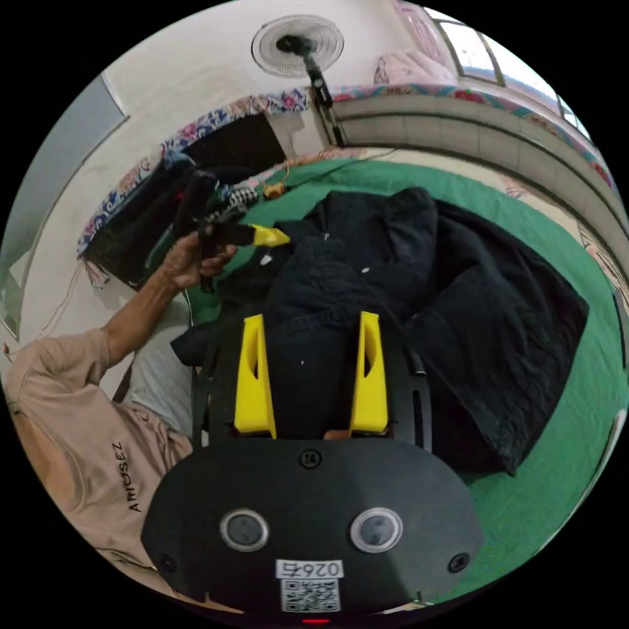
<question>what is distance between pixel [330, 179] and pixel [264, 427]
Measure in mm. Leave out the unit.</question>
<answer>641</answer>
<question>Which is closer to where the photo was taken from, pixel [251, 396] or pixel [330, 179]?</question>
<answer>pixel [251, 396]</answer>
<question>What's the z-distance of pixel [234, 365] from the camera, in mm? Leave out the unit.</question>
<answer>81</answer>
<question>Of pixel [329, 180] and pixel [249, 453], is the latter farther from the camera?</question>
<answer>no</answer>
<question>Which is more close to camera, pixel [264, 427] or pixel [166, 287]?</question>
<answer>pixel [264, 427]</answer>
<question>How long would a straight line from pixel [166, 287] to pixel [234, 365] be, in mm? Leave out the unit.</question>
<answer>288</answer>
